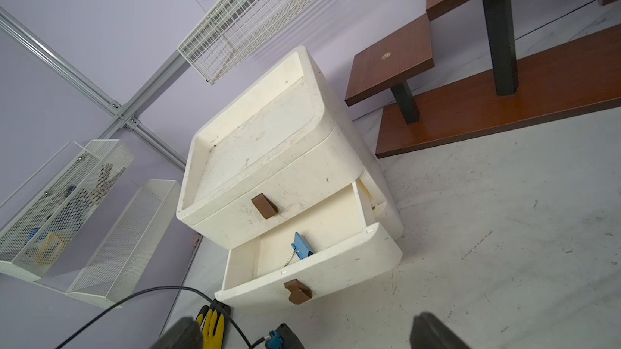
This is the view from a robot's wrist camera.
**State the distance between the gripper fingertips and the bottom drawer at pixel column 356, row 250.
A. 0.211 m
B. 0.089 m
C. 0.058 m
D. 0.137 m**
A

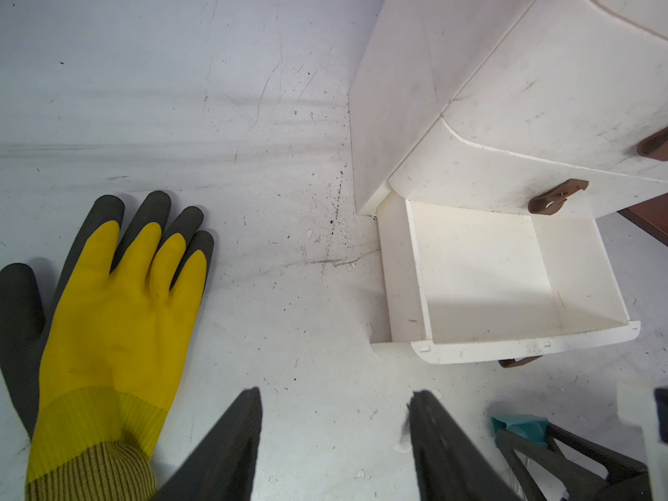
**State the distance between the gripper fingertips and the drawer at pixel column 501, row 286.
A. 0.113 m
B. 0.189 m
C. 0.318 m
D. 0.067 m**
C

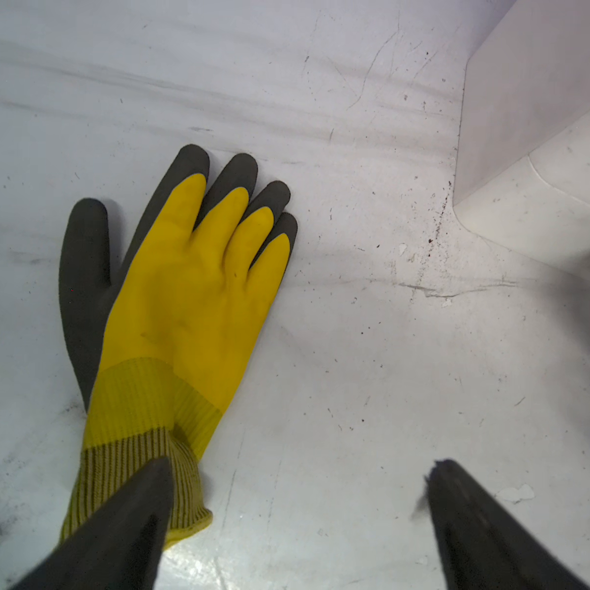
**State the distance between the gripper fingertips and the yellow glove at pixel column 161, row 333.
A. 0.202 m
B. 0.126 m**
B

